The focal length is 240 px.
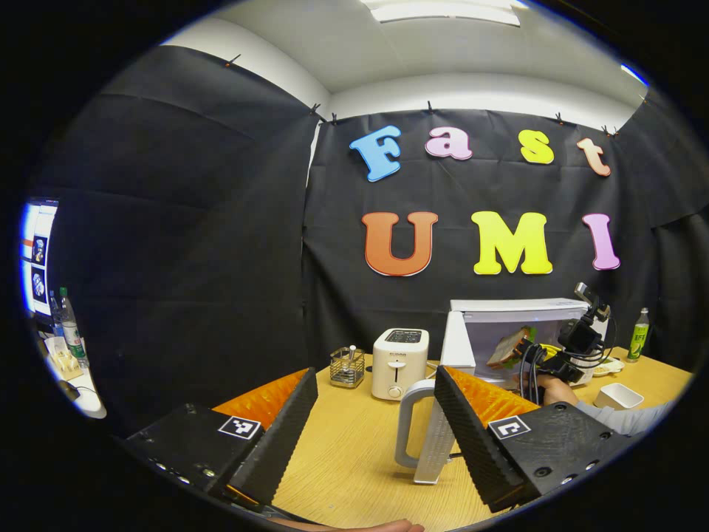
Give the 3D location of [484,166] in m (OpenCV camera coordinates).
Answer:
(0.556, -0.501, 0.832)

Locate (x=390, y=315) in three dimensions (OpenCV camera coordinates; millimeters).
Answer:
(138, 223, 899)

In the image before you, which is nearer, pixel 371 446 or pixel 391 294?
pixel 371 446

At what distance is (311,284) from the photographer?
104.4 cm

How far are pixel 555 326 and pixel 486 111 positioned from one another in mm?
1222

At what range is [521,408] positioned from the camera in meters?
0.068

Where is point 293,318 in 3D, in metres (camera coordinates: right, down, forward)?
(-0.273, 0.262, 0.997)

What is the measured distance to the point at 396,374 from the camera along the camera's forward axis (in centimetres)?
43.6

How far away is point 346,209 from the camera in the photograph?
1020mm

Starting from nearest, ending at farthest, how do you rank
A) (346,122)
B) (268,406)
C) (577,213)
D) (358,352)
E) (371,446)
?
(268,406) → (371,446) → (358,352) → (577,213) → (346,122)

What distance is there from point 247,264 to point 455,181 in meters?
0.922

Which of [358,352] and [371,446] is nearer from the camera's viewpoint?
[371,446]

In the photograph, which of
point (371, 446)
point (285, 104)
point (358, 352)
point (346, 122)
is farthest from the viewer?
point (346, 122)

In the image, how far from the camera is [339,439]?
299 mm

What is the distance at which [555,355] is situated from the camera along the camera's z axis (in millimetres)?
240

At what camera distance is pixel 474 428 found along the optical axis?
6.5cm

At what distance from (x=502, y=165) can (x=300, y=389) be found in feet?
3.684

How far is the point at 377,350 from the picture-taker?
0.467 metres

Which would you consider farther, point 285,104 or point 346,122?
point 346,122

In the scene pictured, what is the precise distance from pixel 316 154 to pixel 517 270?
1.143m

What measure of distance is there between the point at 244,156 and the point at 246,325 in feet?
2.503

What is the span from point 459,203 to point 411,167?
287 millimetres

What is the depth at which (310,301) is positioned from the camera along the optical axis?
1.042m
